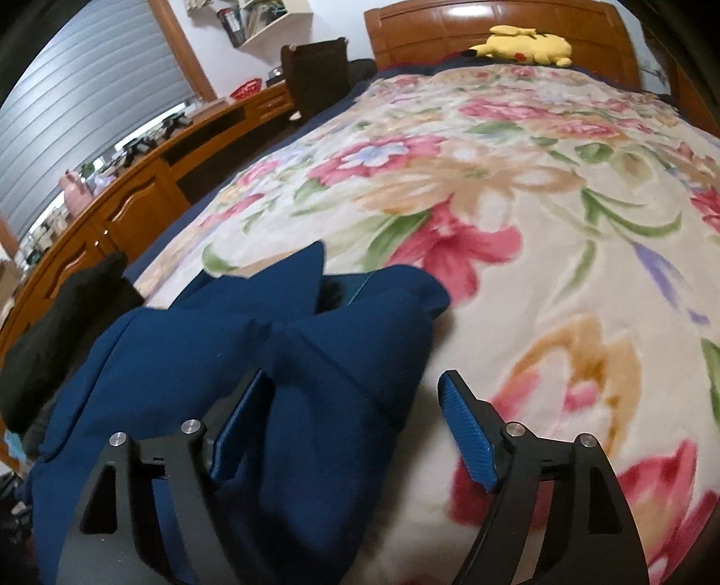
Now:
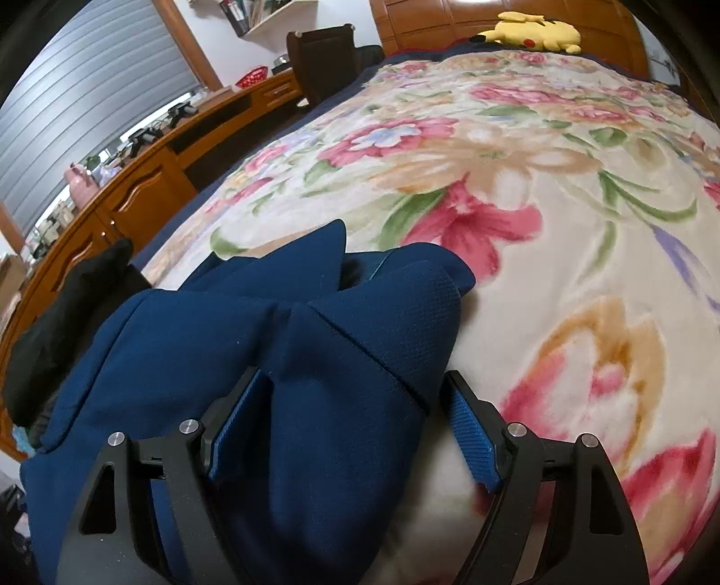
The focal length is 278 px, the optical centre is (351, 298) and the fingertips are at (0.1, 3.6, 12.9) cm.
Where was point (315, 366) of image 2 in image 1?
[298, 382]
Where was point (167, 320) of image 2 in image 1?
[158, 338]
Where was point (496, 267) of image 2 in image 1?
[474, 289]
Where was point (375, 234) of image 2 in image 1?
[360, 256]
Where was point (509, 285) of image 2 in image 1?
[487, 305]
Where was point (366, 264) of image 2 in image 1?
[348, 286]
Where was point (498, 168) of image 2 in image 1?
[481, 189]
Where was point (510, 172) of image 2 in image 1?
[493, 192]
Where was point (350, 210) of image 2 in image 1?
[337, 231]
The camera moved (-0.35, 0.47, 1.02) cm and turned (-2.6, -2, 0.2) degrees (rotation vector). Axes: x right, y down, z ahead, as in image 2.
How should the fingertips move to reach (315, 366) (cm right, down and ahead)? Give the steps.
In image 1: (298, 382)
Lens distortion: small
Without the rotation = (298, 382) rotated by (2.6, 2, -0.2) degrees = (309, 368)
Parallax in x = 309 − 315 = -6 px, too small to triangulate
Depth ≈ 10.6 cm
Right of the camera = (x − centre x) × depth / focal length = (315 − 351) × 10.6 / 278 = -1.4 cm
Down from the camera = (y − centre y) × depth / focal length = (366 − 298) × 10.6 / 278 = 2.6 cm
Offset = (right, down, depth) − fingertips = (-1.4, 2.6, 10.6) − (0.1, 3.6, 12.9) = (-1.5, -1.0, -2.3) cm
If I closed now, would that point be between the fingertips? maybe
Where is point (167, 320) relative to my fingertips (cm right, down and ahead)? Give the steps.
In image 1: (158, 338)
Lens distortion: too large to triangulate
Depth ≈ 13.9 cm
Right of the camera ≈ -11.0 cm
Down from the camera ≈ 1.3 cm
Offset = (right, down, depth) − fingertips = (-11.0, 1.3, 13.9) − (0.1, 3.6, 12.9) = (-11.1, -2.3, 1.0) cm
If I closed now, would that point be between the fingertips? no
